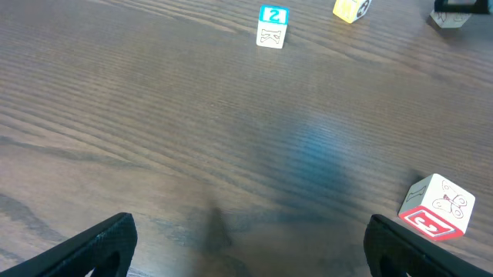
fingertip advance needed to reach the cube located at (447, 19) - 27.4 cm
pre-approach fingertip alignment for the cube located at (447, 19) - right 24.9 cm / up 7.0 cm
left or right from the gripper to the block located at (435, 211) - right
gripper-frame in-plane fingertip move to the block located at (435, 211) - right 12.3 cm / down 4.2 cm
